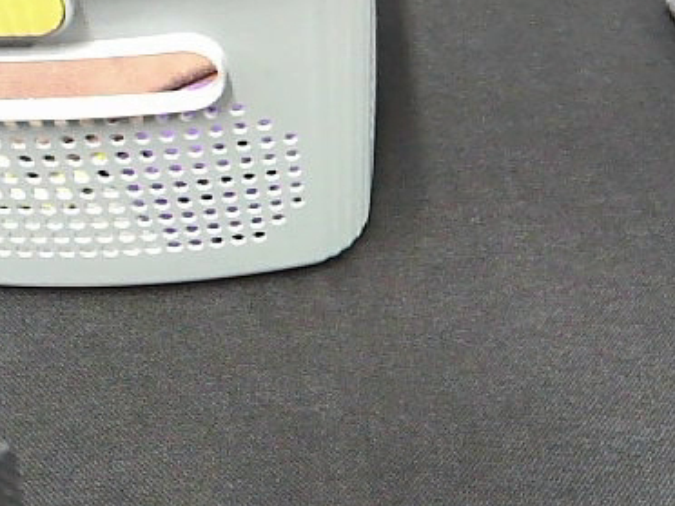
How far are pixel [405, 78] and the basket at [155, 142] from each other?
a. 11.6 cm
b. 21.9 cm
b
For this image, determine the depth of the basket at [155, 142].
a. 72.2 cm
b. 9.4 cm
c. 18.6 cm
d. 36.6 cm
d
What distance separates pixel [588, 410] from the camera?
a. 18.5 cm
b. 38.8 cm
b
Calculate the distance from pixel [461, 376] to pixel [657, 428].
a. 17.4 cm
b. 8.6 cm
b
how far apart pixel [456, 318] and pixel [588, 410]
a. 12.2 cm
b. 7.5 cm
b
